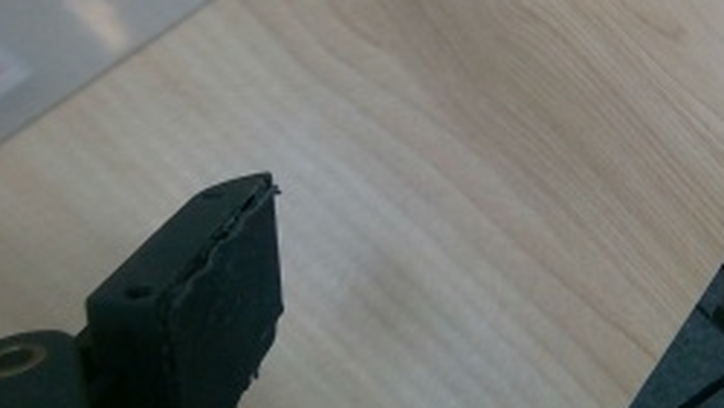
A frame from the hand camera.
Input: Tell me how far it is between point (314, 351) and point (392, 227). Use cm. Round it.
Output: about 4 centimetres
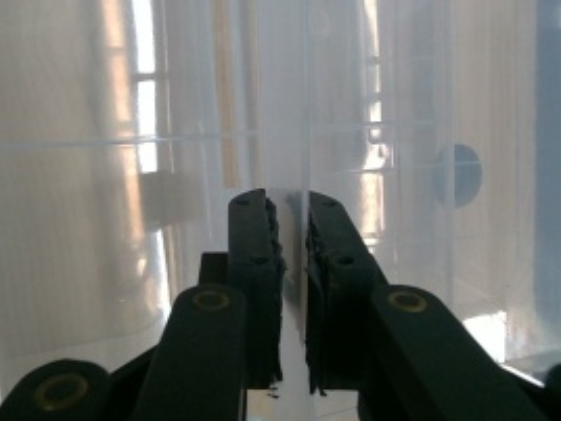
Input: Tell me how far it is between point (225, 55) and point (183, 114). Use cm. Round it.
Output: about 4 centimetres
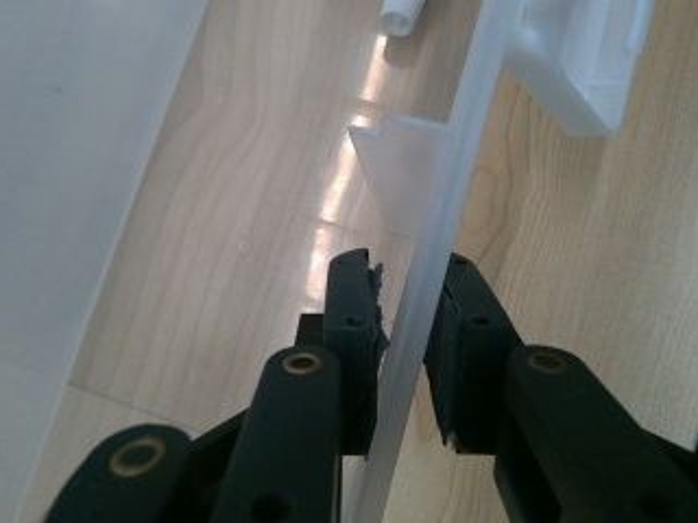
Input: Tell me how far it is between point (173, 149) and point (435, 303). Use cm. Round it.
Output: about 15 centimetres
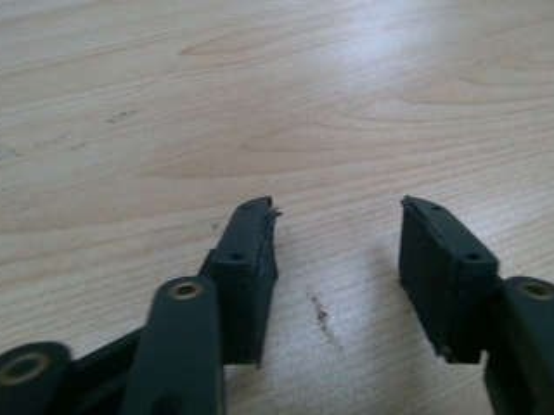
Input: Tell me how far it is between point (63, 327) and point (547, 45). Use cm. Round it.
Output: about 21 centimetres
